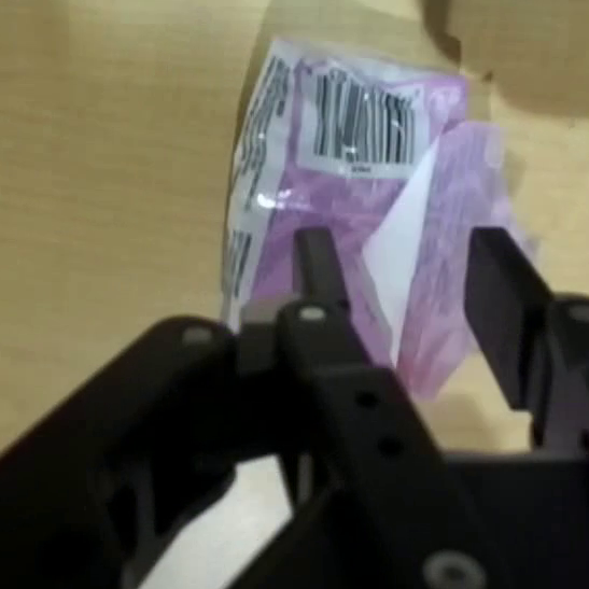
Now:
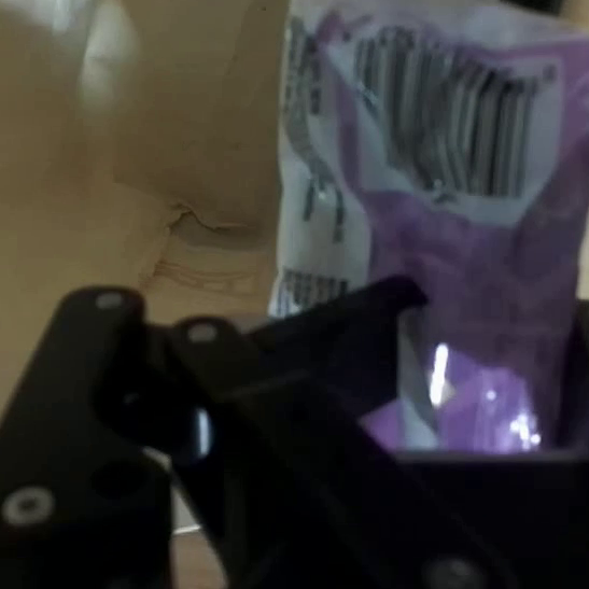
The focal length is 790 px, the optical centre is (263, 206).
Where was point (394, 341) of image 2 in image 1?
on the gripper
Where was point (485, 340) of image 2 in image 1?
on the gripper
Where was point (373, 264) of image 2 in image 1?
moved
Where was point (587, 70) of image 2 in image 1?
moved
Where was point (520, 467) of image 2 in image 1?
on the gripper
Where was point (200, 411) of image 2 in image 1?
on the gripper
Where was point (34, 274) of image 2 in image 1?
out of view
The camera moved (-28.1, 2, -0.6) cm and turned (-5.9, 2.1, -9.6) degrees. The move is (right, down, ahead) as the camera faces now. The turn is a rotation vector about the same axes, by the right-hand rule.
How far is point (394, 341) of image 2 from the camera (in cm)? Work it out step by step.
Match in image 1: it moves with the camera, so can't triangulate
Estimated depth ≈ 12.1 cm
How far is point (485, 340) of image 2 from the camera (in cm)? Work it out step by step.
Match in image 1: it moves with the camera, so can't triangulate
Estimated depth ≈ 12.5 cm
